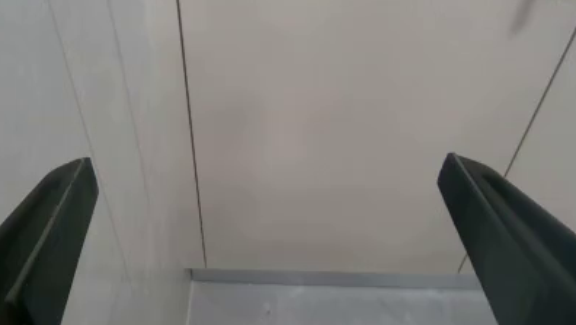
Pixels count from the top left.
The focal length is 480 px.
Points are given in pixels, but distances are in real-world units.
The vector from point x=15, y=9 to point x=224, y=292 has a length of 68 centimeters.
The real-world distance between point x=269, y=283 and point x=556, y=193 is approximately 45 centimeters.
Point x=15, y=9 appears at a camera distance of 19 centimeters.
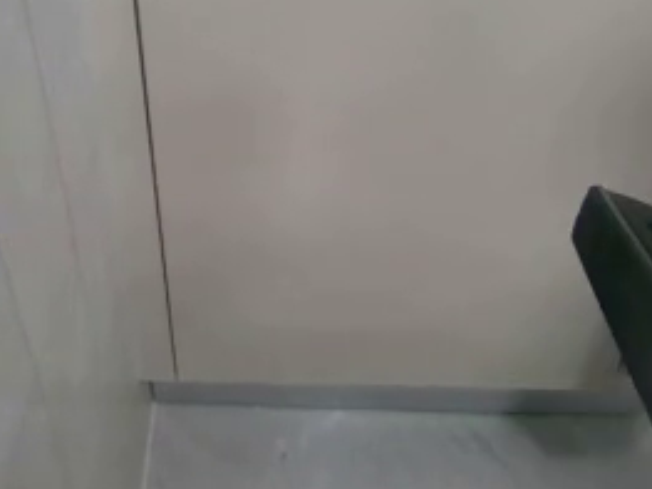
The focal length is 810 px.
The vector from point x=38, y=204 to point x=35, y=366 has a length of 8 centimeters.
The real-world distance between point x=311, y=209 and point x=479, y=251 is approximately 14 centimeters.
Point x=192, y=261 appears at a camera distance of 62 centimeters.
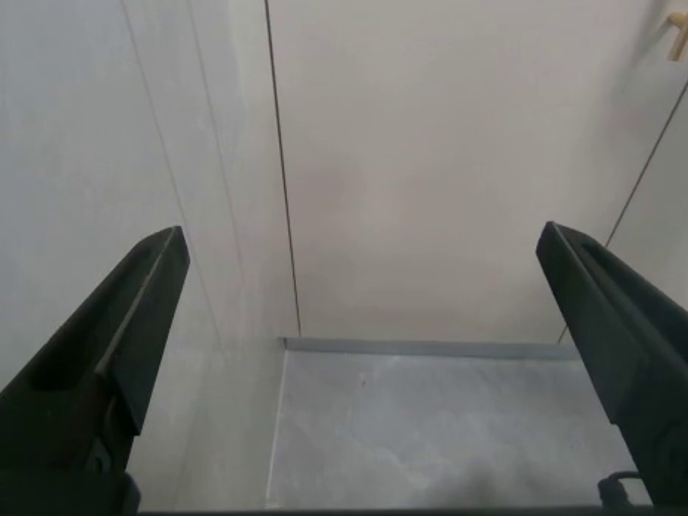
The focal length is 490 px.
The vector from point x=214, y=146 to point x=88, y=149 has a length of 16 centimeters.
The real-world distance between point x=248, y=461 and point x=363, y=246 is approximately 28 centimeters.
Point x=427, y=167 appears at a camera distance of 52 centimeters.
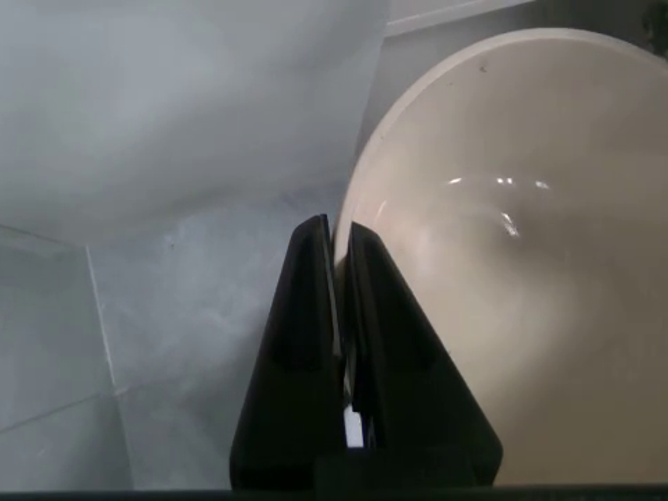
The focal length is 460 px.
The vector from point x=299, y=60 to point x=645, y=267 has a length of 25 centimeters.
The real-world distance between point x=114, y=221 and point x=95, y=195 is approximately 11 centimeters.
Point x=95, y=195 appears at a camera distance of 42 centimeters.
